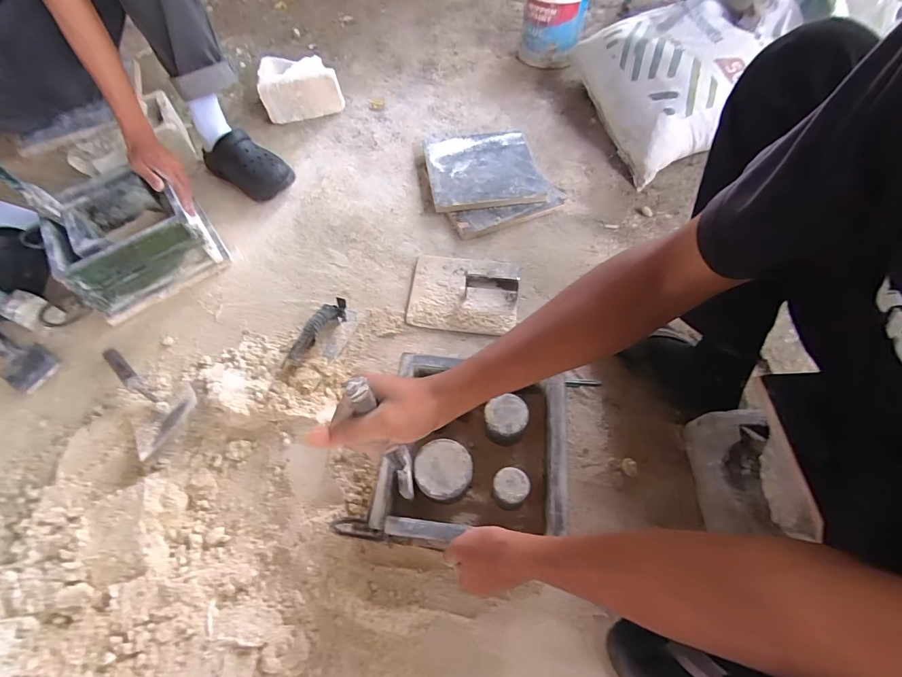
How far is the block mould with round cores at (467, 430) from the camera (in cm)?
54.6
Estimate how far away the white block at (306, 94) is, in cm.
108.5
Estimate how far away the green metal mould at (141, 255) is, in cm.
78.9
